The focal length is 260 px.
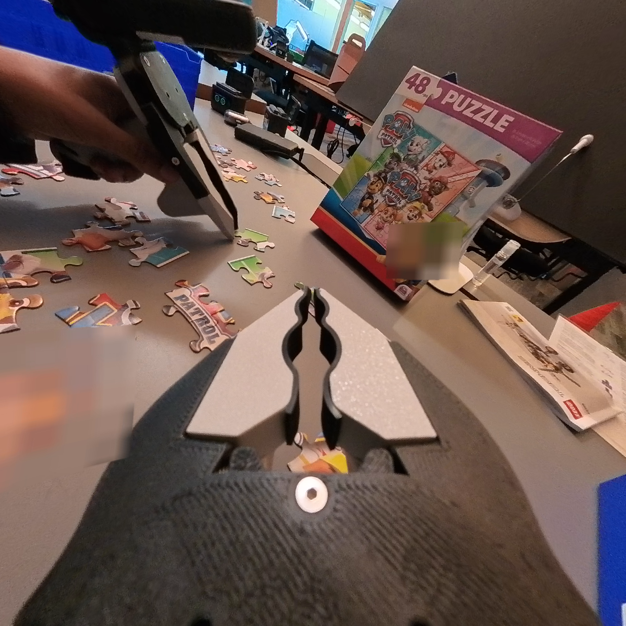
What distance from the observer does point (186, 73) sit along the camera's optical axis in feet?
1.616

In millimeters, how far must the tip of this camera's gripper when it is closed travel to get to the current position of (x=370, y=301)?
182

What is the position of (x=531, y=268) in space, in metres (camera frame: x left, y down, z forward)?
(-1.413, -0.288, 1.698)

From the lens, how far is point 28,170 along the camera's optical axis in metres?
0.262

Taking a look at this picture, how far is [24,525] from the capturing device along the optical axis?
0.363 ft

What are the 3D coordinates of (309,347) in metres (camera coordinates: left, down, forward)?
(0.003, 0.031, 0.235)

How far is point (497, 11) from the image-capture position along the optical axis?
320 mm

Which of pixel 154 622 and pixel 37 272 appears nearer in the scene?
pixel 154 622

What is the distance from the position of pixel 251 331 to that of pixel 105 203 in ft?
0.921

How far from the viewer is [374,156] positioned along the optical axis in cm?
33.4

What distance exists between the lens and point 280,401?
72mm

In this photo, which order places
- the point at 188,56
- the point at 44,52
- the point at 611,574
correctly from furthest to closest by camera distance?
1. the point at 188,56
2. the point at 44,52
3. the point at 611,574

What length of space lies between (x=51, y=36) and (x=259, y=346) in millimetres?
594

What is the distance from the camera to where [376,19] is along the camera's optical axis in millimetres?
4943

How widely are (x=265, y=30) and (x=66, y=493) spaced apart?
3167 millimetres

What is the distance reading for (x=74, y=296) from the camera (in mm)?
189

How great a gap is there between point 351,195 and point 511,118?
0.576 feet

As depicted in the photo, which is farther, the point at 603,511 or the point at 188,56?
the point at 188,56

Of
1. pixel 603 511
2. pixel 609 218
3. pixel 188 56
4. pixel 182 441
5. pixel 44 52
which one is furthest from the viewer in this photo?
pixel 188 56

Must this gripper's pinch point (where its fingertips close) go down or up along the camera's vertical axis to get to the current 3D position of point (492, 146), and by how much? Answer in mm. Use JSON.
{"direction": "up", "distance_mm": 157}

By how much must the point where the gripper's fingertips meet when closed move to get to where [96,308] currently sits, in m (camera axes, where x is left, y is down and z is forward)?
(0.155, 0.012, 0.036)

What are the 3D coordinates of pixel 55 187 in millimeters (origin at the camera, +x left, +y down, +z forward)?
(255, -124, 260)

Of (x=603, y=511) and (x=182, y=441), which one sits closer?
(x=182, y=441)

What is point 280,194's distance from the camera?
448 millimetres

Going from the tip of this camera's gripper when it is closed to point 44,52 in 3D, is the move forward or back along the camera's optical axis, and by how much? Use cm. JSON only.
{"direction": "forward", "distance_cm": 22.2}

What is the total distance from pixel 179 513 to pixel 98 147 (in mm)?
281

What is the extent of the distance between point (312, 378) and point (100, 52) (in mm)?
593
